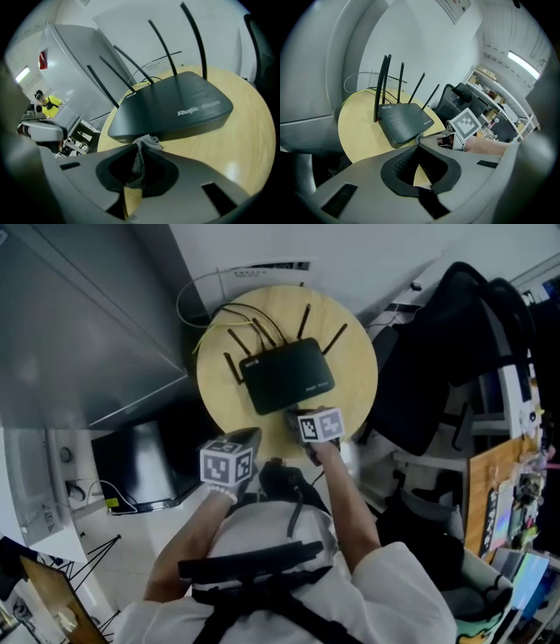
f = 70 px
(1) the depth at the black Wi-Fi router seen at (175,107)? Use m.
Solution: About 0.101 m
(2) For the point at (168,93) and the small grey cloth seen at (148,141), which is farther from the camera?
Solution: The point at (168,93)
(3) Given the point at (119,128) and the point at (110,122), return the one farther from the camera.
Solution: The point at (110,122)
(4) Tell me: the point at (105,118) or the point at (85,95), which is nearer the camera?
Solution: The point at (85,95)
